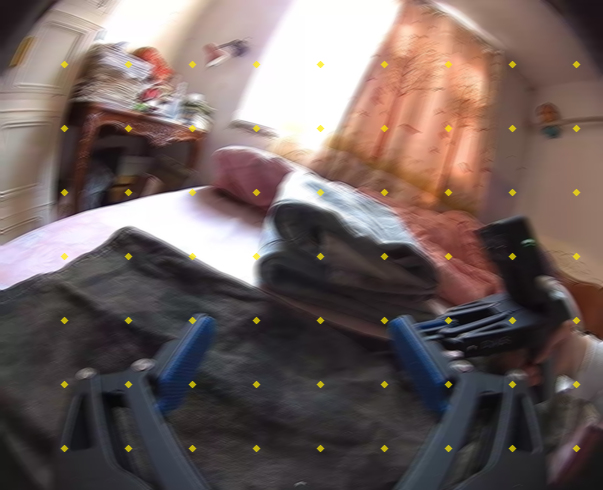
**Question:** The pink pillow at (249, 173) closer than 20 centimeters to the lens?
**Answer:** No.

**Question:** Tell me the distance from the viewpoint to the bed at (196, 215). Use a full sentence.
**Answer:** In this image, the depth of the bed at (196, 215) is roughly 43.5 centimeters.

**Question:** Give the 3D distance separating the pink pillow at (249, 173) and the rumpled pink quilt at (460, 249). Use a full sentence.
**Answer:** In the real scene, the pink pillow at (249, 173) and the rumpled pink quilt at (460, 249) are separated by 89.5 centimeters, point to point.

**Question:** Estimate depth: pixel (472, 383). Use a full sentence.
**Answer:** Pixel (472, 383) lies at roughly 5.3 centimeters from the camera.

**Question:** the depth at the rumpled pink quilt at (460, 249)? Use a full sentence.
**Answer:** Along the camera's viewing axis, the rumpled pink quilt at (460, 249) is 83.7 centimeters out.

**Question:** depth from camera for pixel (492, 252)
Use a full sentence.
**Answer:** Pixel (492, 252) sits 17.4 centimeters from the camera.

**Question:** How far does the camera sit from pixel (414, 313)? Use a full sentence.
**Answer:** The depth at pixel (414, 313) is 29.9 centimeters.

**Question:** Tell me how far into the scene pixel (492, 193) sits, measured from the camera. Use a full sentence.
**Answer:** Measured from the camera, pixel (492, 193) is 128.4 centimeters away.

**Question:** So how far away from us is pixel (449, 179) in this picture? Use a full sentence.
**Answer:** In this image, the depth of pixel (449, 179) is roughly 126.3 centimeters.

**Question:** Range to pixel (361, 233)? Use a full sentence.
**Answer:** Pixel (361, 233) lies at roughly 27.3 centimeters from the camera.

